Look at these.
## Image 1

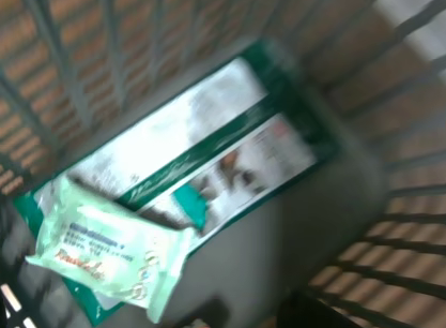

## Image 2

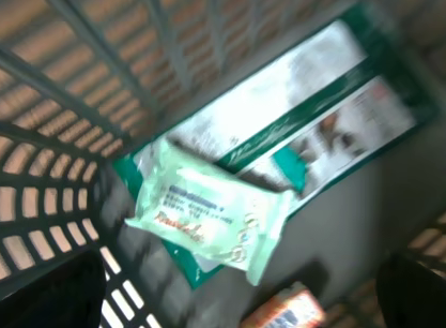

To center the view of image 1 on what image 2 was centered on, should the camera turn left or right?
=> left
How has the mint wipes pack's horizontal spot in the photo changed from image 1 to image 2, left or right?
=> right
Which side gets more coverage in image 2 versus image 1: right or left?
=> left
